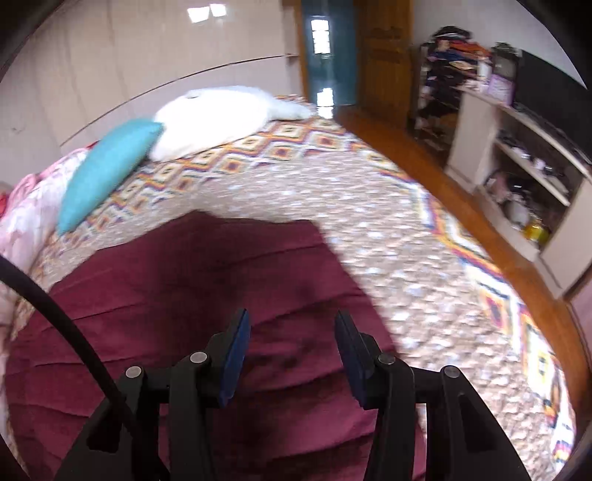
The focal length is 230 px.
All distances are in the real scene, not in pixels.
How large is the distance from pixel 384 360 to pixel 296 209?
0.301 m

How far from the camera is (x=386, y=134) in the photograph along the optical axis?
1.793 m

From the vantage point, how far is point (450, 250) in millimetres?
265

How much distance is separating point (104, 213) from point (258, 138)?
0.484 metres

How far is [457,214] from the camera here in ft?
3.459

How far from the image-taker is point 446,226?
0.981ft

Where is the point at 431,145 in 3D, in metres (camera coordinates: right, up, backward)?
(1.242, 0.971, -1.559)

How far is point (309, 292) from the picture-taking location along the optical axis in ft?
0.534

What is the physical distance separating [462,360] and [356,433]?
15.6cm

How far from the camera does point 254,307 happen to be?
0.157 metres

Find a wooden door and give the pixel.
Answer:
[385,56]

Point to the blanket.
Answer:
[185,315]

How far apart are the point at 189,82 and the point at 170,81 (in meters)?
0.154

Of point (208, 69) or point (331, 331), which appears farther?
point (208, 69)

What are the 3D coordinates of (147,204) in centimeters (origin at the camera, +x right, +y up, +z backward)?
(-32.8, 11.5, -43.5)

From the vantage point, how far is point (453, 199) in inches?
44.99

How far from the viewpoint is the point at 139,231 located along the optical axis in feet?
1.200

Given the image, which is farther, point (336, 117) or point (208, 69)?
point (336, 117)

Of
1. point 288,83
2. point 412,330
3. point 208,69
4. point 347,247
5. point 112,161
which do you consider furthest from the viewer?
point 288,83
